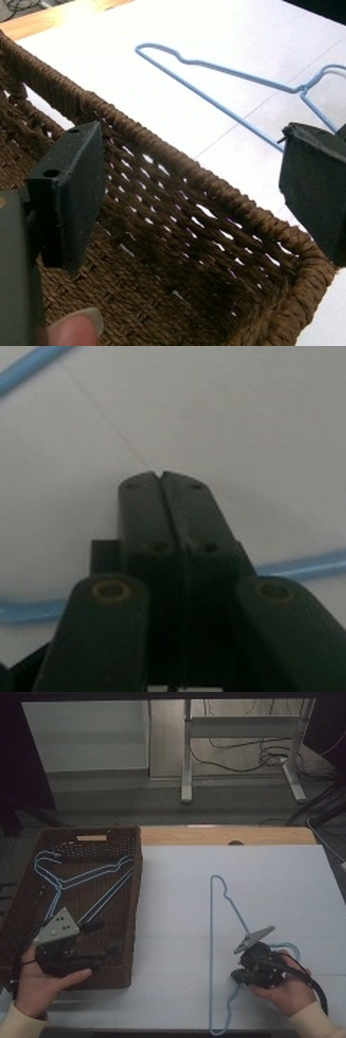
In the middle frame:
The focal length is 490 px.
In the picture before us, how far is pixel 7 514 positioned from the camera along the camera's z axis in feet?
0.372

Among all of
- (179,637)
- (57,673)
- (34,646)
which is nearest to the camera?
(57,673)

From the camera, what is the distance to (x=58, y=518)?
0.372 feet

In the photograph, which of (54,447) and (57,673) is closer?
(57,673)

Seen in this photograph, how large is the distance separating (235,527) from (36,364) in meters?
0.063

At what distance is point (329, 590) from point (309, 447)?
0.032 meters

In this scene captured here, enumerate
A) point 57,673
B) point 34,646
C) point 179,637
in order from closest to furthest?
1. point 57,673
2. point 179,637
3. point 34,646

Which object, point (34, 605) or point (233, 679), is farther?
point (34, 605)

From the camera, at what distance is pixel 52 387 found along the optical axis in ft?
0.380

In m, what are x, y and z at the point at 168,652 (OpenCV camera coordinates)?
(-0.001, 0.020, 0.074)

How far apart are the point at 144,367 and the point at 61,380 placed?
0.021m

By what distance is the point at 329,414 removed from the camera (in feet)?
0.377

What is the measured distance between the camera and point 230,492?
11.4 centimetres

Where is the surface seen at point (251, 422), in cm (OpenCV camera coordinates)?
(1.8, -2.3, 11.5)

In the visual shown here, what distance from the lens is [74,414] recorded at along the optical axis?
11.5 cm

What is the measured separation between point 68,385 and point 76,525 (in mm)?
35

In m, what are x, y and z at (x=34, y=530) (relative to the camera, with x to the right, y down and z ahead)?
(-0.033, 0.003, 0.113)

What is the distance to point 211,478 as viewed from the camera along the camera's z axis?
114 millimetres

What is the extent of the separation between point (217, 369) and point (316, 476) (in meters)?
0.034

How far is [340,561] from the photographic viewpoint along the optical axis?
0.112m

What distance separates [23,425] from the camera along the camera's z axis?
11.5cm

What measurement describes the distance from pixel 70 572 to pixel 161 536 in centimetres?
4.4
